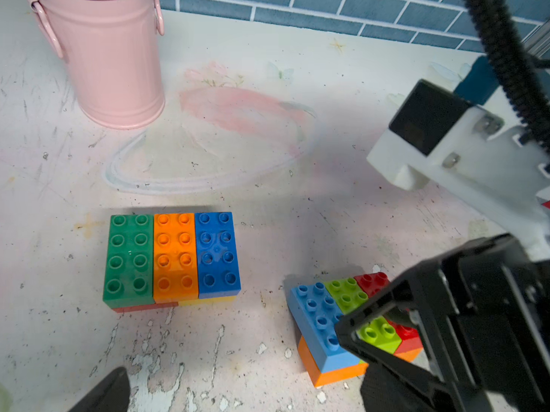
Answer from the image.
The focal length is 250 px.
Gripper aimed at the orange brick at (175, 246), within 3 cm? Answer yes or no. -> No
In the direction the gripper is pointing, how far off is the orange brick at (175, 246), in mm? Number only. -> 107
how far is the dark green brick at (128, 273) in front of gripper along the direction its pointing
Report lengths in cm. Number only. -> 9
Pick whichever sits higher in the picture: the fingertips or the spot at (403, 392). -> The fingertips
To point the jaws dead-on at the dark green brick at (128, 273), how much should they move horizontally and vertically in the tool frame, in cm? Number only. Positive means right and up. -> (-8, -2)
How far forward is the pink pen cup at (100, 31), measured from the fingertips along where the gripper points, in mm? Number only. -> 181
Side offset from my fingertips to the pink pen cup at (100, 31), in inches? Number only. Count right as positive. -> -5
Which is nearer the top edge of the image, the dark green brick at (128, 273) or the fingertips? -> The dark green brick at (128, 273)
